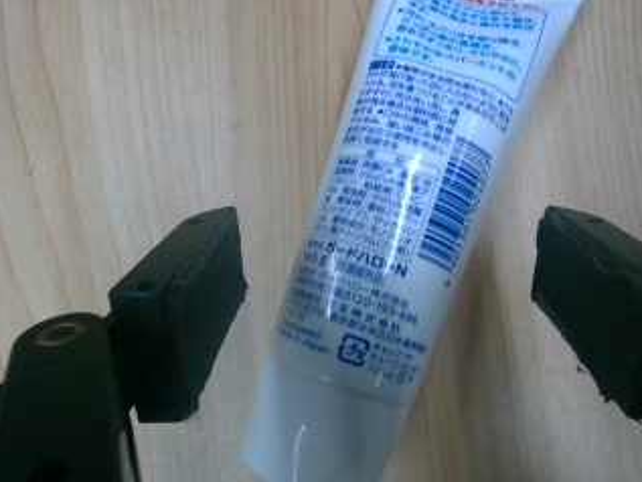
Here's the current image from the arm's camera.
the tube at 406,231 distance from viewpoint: 107 millimetres
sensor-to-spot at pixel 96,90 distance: 155 millimetres
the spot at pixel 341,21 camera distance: 141 millimetres
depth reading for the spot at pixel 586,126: 125 millimetres
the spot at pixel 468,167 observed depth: 109 millimetres
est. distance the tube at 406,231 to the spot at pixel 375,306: 20 millimetres
